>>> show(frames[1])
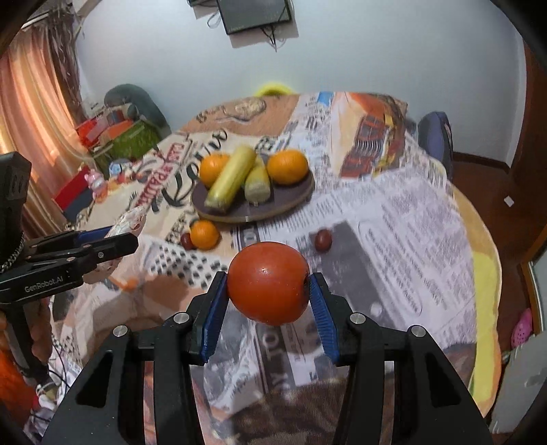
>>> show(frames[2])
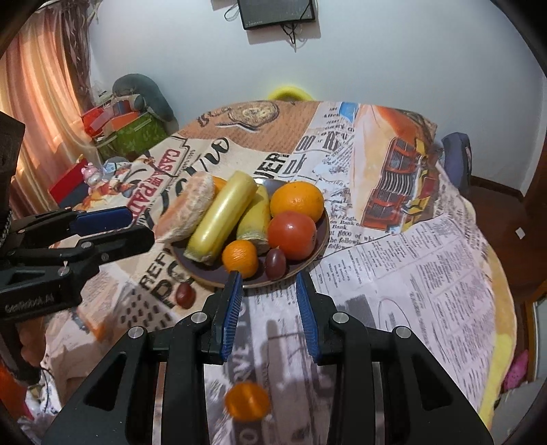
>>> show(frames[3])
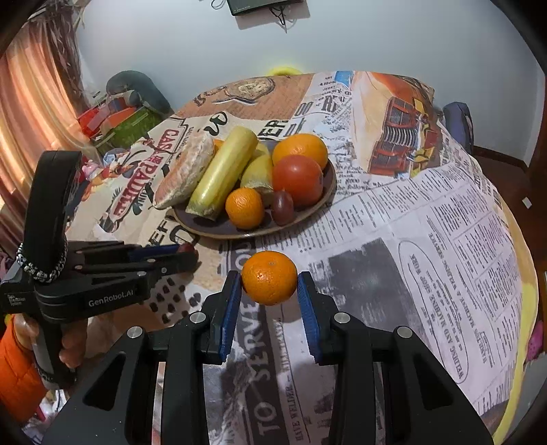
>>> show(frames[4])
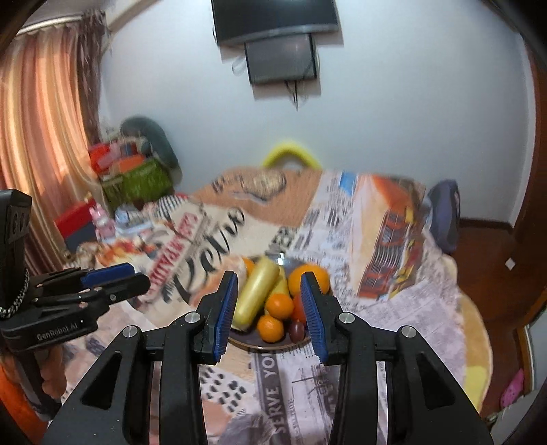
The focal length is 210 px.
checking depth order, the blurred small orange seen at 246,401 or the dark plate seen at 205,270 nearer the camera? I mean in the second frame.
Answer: blurred small orange
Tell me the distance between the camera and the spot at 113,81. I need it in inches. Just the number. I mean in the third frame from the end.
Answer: 45.3
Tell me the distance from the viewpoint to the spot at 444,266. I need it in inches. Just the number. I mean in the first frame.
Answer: 6.9
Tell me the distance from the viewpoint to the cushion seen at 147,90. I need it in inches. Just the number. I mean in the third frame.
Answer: 43.4
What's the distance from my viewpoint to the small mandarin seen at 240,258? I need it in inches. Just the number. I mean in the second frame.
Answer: 7.4
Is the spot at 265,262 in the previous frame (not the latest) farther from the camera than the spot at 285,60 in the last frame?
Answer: No
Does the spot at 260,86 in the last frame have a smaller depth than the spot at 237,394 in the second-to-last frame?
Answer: No
